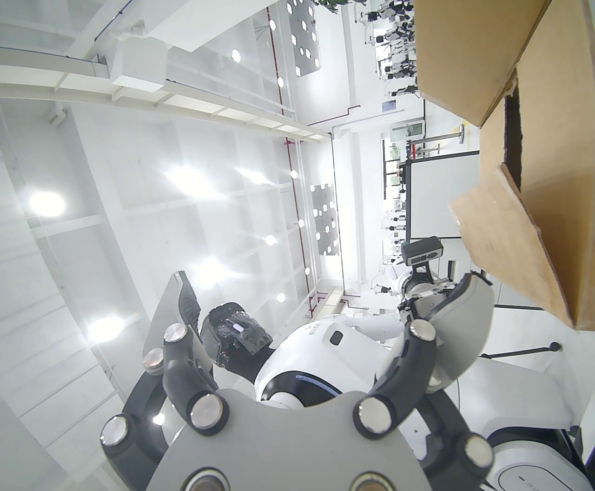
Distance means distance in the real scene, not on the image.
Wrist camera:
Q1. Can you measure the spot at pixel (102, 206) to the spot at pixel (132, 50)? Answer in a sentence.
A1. The estimated distance from the spot at pixel (132, 50) to the spot at pixel (102, 206) is 1.86 m.

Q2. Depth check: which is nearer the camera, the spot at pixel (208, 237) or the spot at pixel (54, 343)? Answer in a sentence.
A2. The spot at pixel (208, 237) and the spot at pixel (54, 343) differ in depth, and the closer of them is the spot at pixel (54, 343).

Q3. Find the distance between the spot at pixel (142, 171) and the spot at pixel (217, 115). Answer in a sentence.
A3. A straight line from the spot at pixel (142, 171) to the spot at pixel (217, 115) would be 1.63 m long.

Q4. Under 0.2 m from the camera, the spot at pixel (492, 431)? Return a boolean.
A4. False

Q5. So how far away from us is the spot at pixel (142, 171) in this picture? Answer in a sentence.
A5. The range from the camera to the spot at pixel (142, 171) is 3.07 m.

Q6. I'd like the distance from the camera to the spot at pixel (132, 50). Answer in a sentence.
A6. The distance between the lens and the spot at pixel (132, 50) is 2.32 m.

